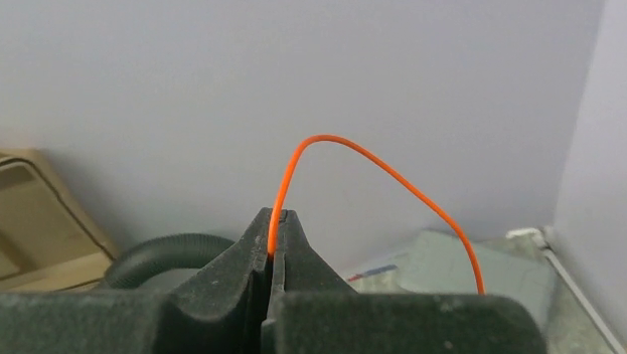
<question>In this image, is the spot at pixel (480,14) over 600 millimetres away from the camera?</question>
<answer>No.</answer>
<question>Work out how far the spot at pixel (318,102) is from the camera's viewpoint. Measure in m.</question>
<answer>0.503 metres.</answer>
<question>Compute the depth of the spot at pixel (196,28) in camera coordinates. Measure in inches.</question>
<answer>16.6 inches.</answer>
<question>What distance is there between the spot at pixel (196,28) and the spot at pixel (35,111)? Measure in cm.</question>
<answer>20.0 centimetres.</answer>
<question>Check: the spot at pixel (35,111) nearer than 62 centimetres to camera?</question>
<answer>Yes.</answer>
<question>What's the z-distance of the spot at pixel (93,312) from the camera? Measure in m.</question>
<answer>0.032 metres.</answer>
